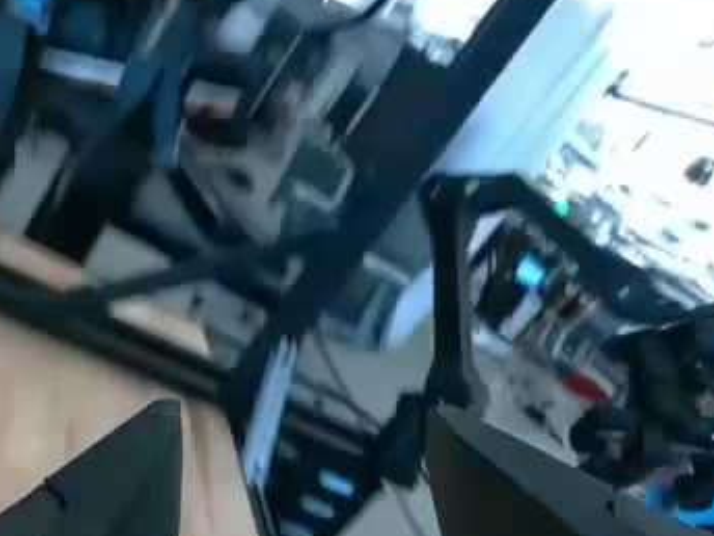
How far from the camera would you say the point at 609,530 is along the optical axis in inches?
2.76

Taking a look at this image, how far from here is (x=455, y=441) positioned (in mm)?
96

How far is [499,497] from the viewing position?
84mm

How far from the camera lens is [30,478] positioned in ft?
1.95

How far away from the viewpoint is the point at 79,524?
61 millimetres

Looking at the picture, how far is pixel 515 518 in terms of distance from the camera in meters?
0.08

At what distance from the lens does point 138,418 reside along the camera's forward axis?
91 millimetres

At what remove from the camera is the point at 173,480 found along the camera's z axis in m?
0.09

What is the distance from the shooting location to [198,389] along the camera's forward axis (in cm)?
92.3
